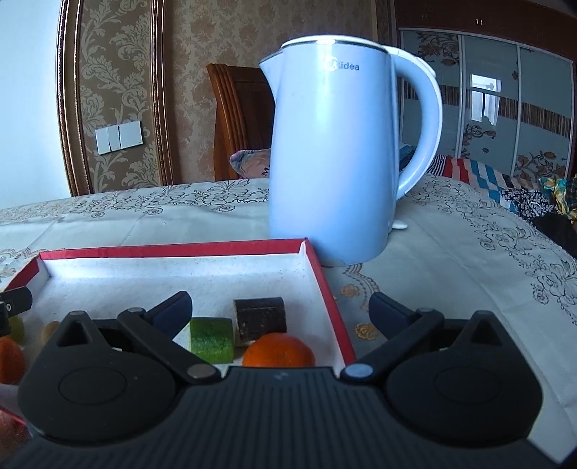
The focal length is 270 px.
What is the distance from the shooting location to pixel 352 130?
232mm

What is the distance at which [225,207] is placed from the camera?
0.412 m

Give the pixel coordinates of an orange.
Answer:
(278, 355)

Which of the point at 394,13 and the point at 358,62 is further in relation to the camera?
the point at 394,13

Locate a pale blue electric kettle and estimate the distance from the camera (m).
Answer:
(332,152), 0.242 m

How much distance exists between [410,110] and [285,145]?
11.310 ft

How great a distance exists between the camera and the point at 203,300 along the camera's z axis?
0.219m

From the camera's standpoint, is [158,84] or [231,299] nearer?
[231,299]

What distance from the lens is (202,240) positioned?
32.1 cm

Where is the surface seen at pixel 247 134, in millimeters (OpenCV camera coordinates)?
(-139, -400, 1102)

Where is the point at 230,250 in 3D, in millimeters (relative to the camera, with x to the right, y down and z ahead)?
(-45, 21, 244)

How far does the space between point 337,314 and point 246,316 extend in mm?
59

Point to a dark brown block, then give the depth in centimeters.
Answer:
(260, 319), 16.3 centimeters

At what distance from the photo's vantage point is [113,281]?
0.234 meters

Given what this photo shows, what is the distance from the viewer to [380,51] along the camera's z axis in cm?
20.3

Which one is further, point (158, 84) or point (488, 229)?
point (158, 84)

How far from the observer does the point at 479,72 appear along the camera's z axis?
209.3cm

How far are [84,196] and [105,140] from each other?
368 mm

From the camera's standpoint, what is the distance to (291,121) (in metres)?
0.249

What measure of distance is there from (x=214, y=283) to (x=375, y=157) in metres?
0.195
